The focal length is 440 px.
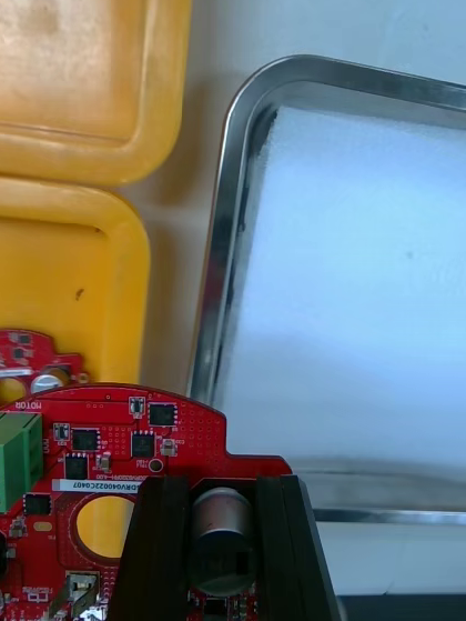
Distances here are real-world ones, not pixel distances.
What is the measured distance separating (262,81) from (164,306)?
130 millimetres

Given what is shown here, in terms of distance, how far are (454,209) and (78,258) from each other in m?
0.219

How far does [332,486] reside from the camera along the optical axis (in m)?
0.297

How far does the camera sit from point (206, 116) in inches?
8.80

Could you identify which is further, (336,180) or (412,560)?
(412,560)

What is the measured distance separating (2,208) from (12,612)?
0.131 meters

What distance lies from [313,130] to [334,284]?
0.089 metres

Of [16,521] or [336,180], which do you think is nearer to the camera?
[16,521]

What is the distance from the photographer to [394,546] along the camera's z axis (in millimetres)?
338

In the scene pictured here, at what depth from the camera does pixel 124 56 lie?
207 mm

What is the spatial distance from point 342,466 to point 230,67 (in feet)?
0.842

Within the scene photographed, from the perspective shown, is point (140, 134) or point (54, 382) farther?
point (54, 382)

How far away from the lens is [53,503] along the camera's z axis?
112mm

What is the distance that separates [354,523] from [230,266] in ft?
0.730

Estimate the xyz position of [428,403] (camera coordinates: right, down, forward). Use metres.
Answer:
(0.130, 0.062, 0.295)

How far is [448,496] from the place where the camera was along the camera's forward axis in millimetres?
305

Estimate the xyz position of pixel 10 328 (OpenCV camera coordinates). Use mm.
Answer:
(-125, 10, 243)

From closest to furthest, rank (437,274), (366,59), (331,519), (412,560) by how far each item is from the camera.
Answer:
(366,59) < (437,274) < (331,519) < (412,560)

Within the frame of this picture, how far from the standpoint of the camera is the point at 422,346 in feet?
0.922

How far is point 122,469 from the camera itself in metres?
0.111

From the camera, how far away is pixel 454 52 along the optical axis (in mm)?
229

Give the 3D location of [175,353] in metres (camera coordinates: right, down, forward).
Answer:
(-0.034, 0.026, 0.264)

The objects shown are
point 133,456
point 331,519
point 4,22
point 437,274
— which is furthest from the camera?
point 331,519
